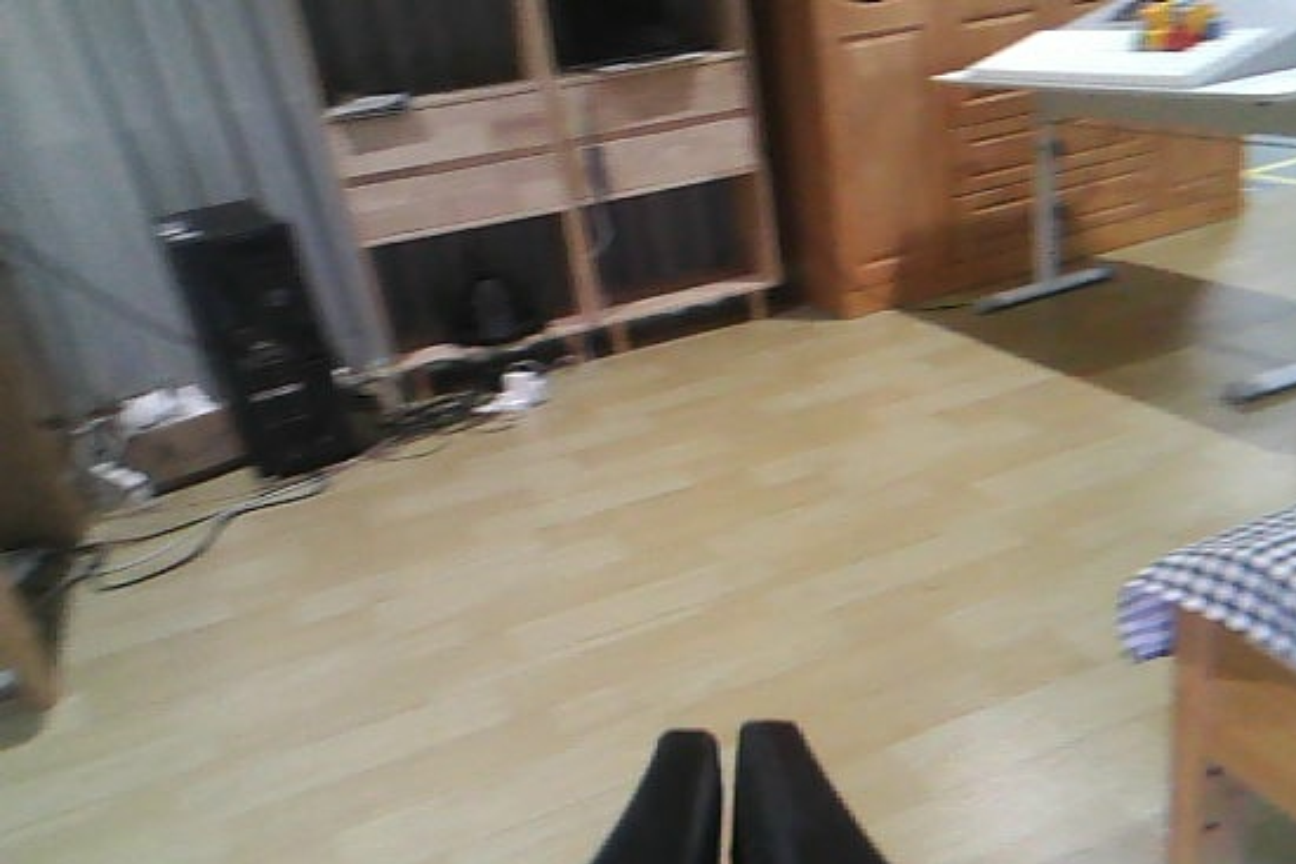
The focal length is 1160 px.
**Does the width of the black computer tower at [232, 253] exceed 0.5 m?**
no

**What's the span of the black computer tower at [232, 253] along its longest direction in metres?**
about 0.69 m

